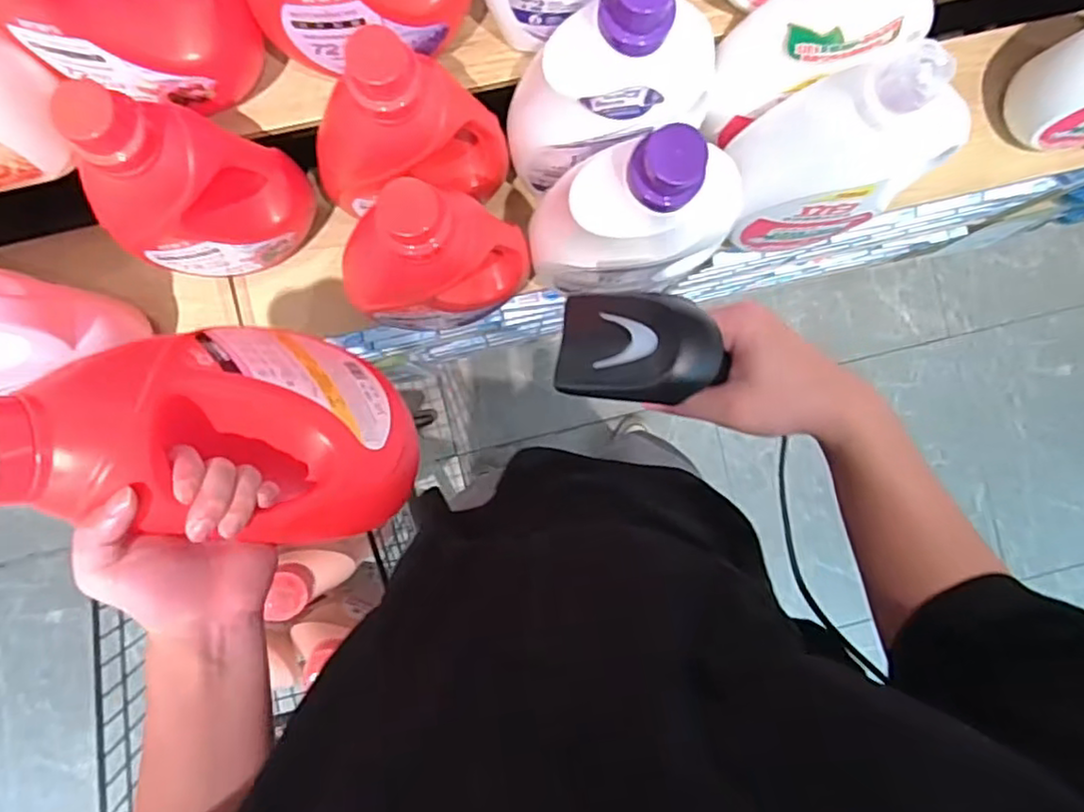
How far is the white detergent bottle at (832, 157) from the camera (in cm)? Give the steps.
Opposite edges: (728, 239), (970, 119)
Real size: about 26.5 cm
Apparent size = sqrt((970 - 728)^2 + (239 - 119)^2) = 270 px
Focal length: about 670 px
Depth = focal length * real size / apparent size = 670 * 26.5 / 270 = 65.8 cm
